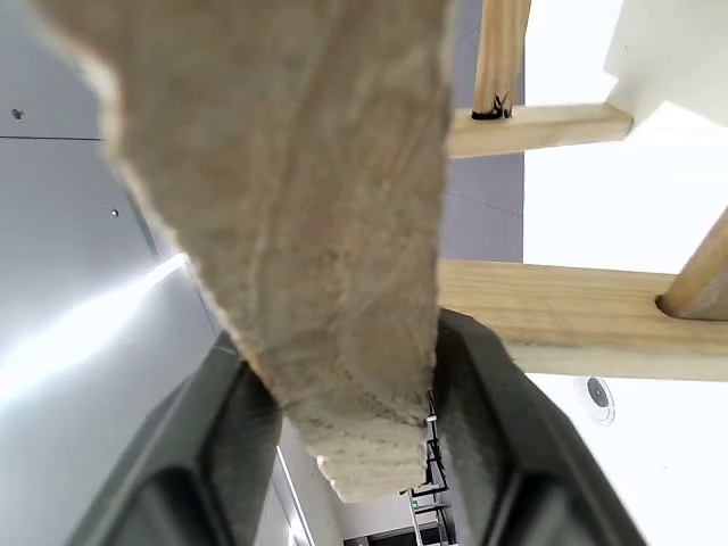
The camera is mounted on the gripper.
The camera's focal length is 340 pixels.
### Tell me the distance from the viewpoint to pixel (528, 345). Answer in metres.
Maybe 0.11 metres.

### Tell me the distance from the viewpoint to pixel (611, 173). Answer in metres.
Maybe 0.27 metres.

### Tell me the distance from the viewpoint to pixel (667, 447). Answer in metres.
Maybe 0.27 metres.

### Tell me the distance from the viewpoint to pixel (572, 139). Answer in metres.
Maybe 0.25 metres.

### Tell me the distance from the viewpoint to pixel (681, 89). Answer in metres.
Maybe 0.20 metres.

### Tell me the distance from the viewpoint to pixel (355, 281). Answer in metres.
Maybe 0.06 metres.

